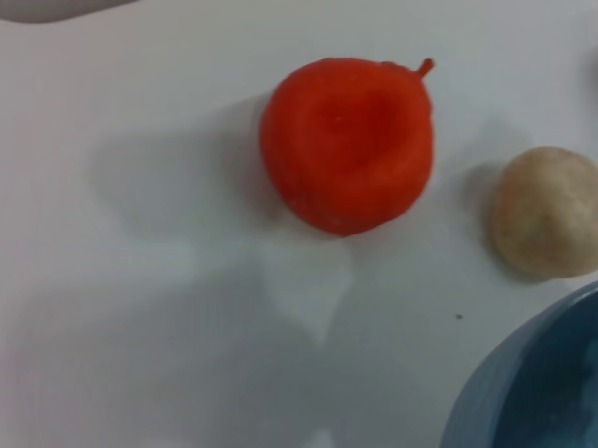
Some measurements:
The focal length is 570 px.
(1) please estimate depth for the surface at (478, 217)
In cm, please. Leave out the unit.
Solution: 30.1
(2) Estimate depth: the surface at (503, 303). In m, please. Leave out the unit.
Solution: 0.288
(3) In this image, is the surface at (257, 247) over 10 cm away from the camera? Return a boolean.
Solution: true
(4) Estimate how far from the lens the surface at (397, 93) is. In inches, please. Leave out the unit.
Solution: 9.9
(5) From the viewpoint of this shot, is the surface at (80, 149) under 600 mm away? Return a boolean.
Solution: true
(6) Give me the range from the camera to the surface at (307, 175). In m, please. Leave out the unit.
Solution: 0.244
